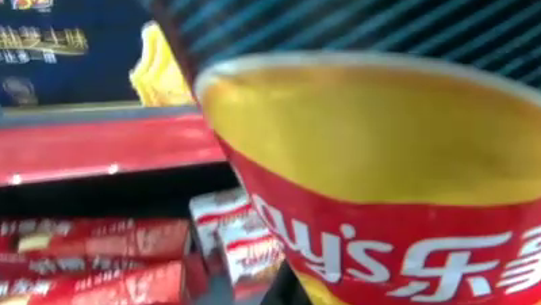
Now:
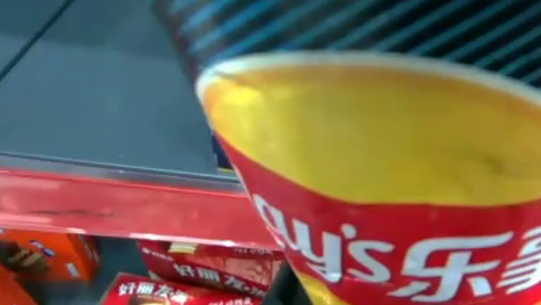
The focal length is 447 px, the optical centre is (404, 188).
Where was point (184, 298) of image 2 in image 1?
[46, 287]
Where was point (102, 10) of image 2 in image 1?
out of view
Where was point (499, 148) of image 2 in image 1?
moved
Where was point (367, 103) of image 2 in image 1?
moved
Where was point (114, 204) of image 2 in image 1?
out of view
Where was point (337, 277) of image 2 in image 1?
on the gripper
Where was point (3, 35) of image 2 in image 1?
out of view
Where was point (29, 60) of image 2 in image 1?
out of view
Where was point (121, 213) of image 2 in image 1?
out of view
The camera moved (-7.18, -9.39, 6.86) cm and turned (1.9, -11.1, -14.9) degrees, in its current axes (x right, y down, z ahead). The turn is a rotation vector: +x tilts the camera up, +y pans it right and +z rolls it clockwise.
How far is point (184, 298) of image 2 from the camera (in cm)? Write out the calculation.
Match in image 1: (46, 287)
Lens distortion: small
Without the rotation = (46, 287) rotated by (-1.9, 11.1, 14.9) degrees = (156, 215)
Parallax in y = 215 - 298 = -83 px
Pixels from centre = 215 - 188 = 27 px
Depth = (focal length * move down - pixels from centre * move ahead) / parallax = (447 * (-9.39) - 27 * 6.86) / (-83) = (-4197.33 - 185.22) / (-83) = -4382.55 / (-83) = 52.8 cm
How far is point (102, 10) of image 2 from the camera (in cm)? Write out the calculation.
Match in image 1: out of view, so can't triangulate
Depth by eye ≈ 38.2 cm
